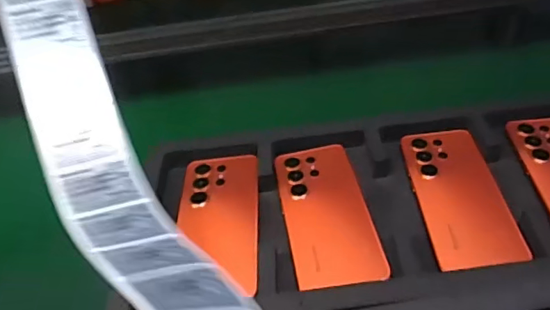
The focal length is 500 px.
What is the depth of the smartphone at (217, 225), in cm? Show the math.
Edges: (249, 154), (249, 296)
Physical span across the line of sight ≈ 13.4 cm
Apparent span = 296 - 154 = 142 px
Depth = focal length · physical span / apparent span = 500 · 13.4 / 142 = 47.2 cm
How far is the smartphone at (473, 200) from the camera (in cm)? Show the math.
Edges: (442, 131), (487, 266)
Physical span across the line of sight ≈ 13.6 cm
Apparent span = √((487 - 442)² + (266 - 131)²) = 142 px
Depth = focal length · physical span / apparent span = 500 · 13.6 / 142 = 47.9 cm
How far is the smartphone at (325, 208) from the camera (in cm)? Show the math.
Edges: (318, 147), (347, 285)
Physical span across the line of sight ≈ 13.4 cm
Apparent span = √((347 - 318)² + (285 - 147)²) = 141 px
Depth = focal length · physical span / apparent span = 500 · 13.4 / 141 = 47.5 cm
